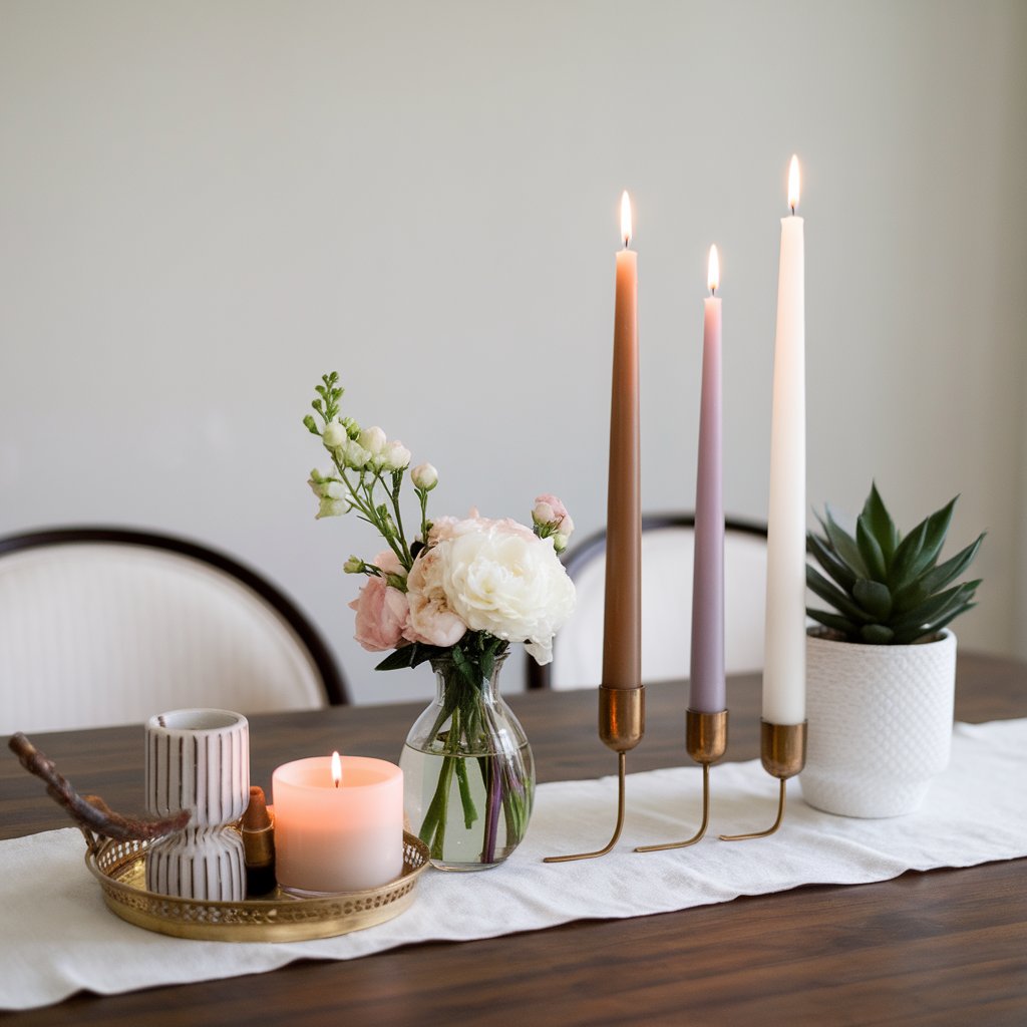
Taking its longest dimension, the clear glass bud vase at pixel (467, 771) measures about 0.12 m.
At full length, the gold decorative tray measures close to 0.16 m.
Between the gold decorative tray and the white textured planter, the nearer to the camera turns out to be the gold decorative tray.
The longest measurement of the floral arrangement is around 0.29 m.
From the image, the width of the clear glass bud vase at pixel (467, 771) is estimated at 0.08 m.
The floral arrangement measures 0.12 m across.
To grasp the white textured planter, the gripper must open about 0.09 m.
